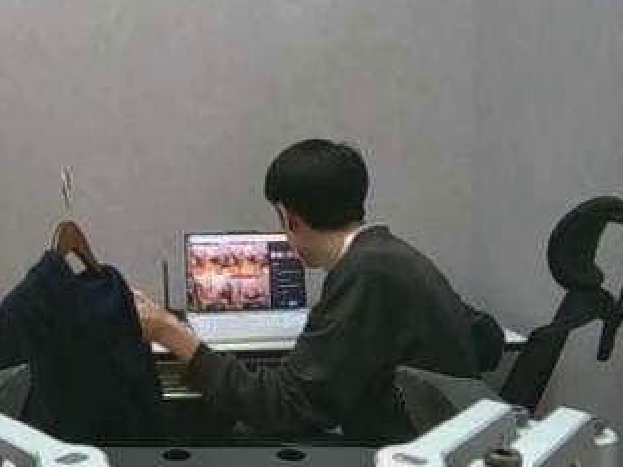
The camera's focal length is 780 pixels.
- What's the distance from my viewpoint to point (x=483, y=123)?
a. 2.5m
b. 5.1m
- a. 2.5m
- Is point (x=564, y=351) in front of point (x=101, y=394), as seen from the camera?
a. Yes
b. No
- b. No
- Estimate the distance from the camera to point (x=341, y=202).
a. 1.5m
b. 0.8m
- a. 1.5m
